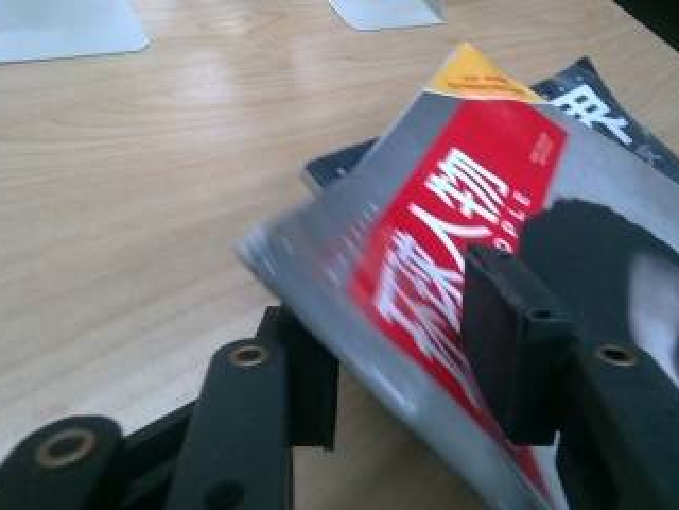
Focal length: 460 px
pixel 590,398 depth value = 6.4 cm.
pixel 380,224 depth value = 12.8 cm.
pixel 399,428 depth value = 17.4 cm.
pixel 378,256 depth value = 11.1 cm.
pixel 550,315 depth value = 7.3 cm.
pixel 266,219 depth value = 20.9 cm.
pixel 516,28 depth value = 38.7 cm.
pixel 266,219 to pixel 380,224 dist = 9.2 cm.
